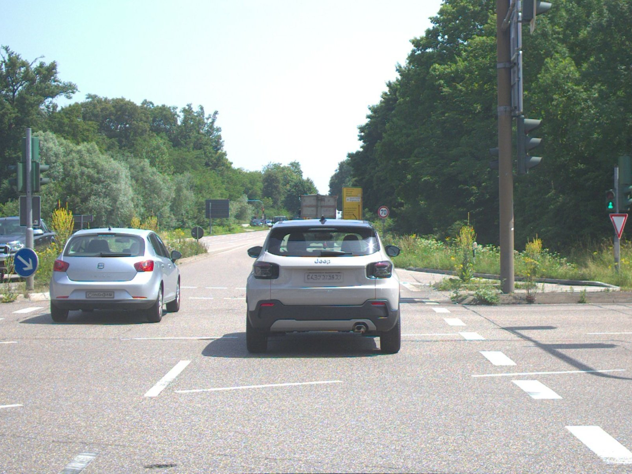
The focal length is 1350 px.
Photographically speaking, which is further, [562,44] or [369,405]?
[562,44]

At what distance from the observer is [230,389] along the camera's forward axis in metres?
12.3

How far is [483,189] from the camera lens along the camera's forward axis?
209 ft

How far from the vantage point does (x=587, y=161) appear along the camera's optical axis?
175 feet

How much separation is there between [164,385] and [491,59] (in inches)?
1930

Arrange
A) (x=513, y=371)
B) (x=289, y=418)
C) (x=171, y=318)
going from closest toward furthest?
(x=289, y=418)
(x=513, y=371)
(x=171, y=318)

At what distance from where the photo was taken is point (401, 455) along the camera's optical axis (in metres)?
8.74

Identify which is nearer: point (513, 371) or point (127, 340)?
point (513, 371)

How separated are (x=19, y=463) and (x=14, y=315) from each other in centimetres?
1420

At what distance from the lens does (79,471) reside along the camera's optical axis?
820cm

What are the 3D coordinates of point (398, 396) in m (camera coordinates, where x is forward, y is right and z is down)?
(11.58, 0.71, 1.36)

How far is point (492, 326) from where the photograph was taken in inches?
793

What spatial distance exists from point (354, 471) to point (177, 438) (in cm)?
169

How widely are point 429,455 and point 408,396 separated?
2898 mm

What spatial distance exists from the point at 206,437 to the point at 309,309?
512 centimetres

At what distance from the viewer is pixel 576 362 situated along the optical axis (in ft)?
48.0

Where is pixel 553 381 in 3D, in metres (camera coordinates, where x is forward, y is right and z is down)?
(12.95, 2.28, 1.38)

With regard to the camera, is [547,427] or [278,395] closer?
[547,427]

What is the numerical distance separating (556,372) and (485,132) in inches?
1864

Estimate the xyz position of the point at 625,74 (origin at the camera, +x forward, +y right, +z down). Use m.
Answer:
(48.85, 11.22, -5.87)

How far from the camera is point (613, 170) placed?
171ft

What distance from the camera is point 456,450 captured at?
29.5 ft

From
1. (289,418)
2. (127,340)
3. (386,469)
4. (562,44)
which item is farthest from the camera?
(562,44)
